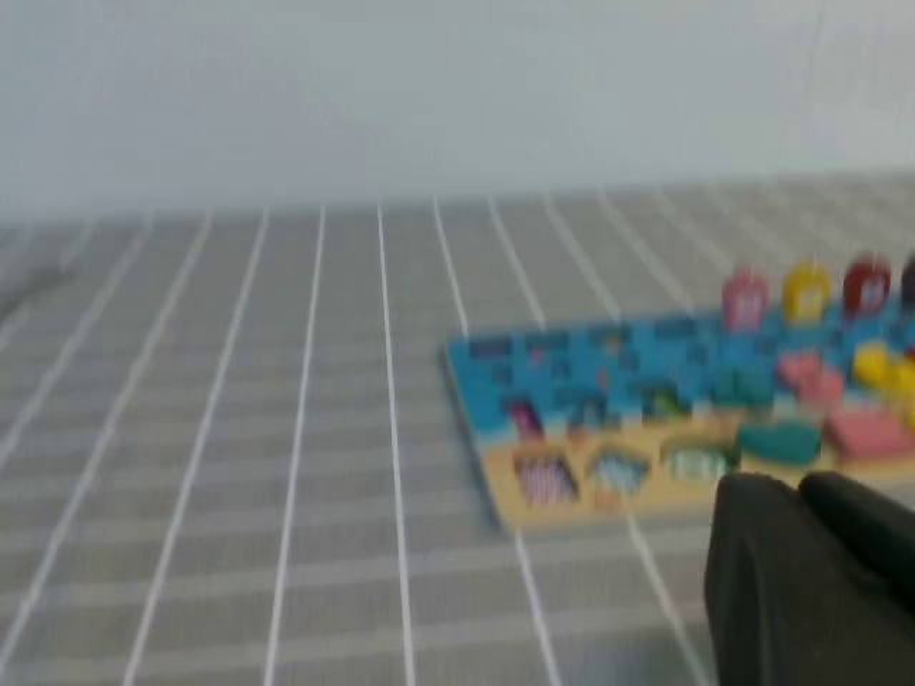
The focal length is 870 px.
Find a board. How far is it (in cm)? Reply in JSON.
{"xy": [598, 418], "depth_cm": 42.6}
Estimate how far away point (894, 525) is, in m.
0.095
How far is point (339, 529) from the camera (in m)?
0.367
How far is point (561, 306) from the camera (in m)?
0.554
